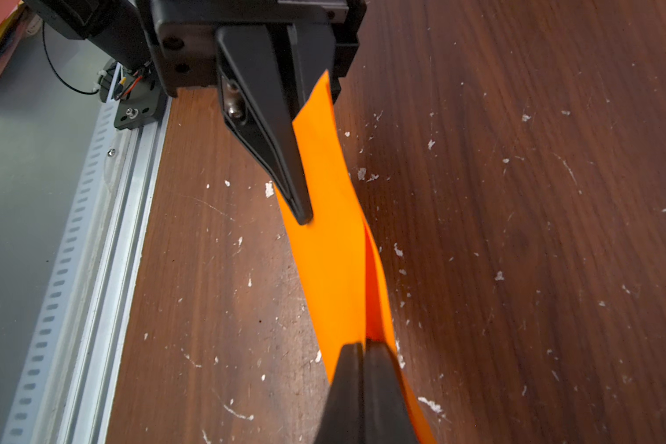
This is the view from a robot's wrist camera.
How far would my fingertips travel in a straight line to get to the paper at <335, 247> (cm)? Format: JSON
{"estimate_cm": 3}
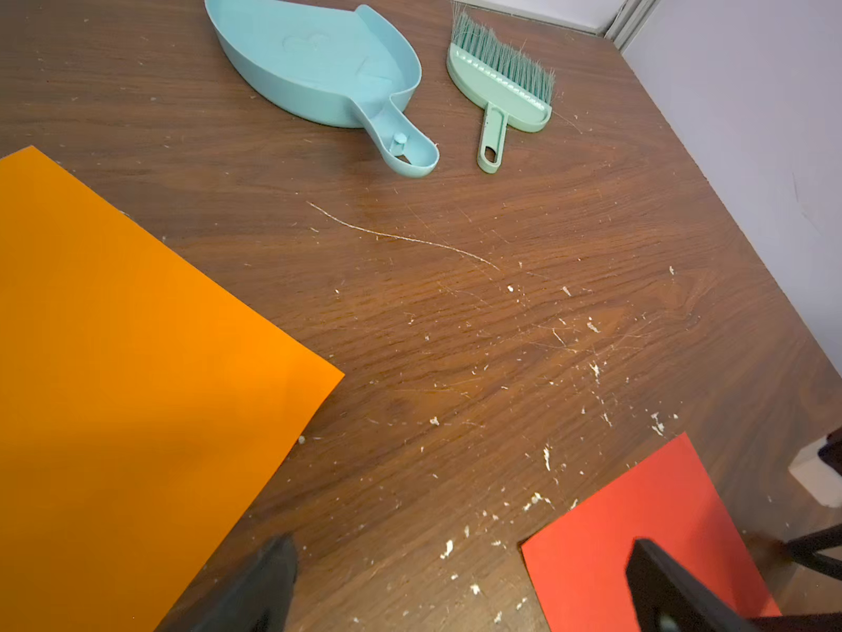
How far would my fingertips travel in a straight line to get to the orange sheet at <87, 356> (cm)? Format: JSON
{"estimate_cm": 18}
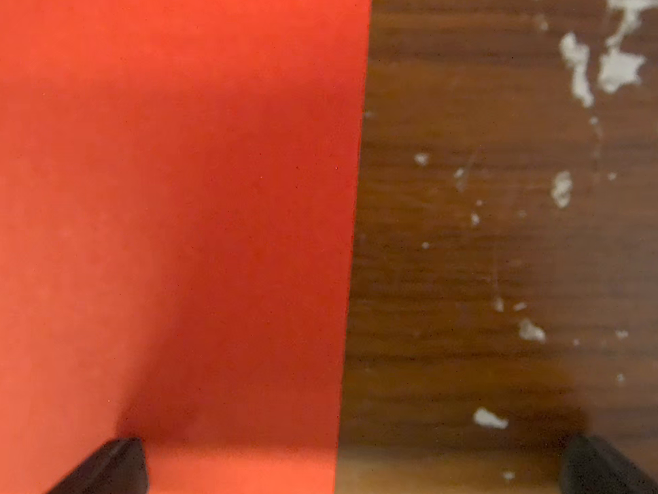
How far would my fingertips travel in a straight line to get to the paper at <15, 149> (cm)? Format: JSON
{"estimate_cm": 8}
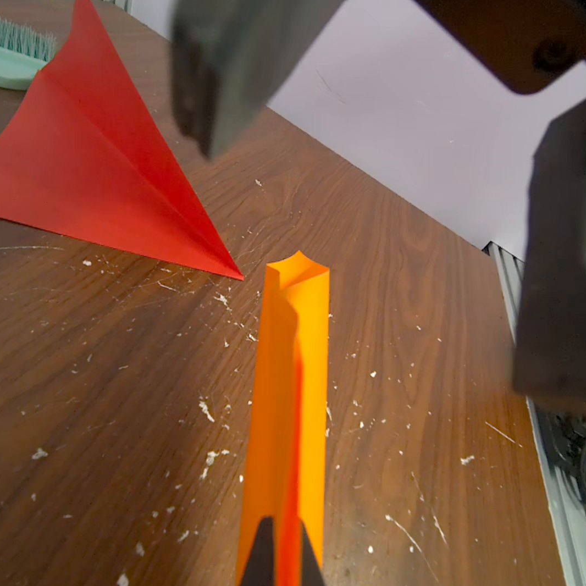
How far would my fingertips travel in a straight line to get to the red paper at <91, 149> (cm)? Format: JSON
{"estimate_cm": 31}
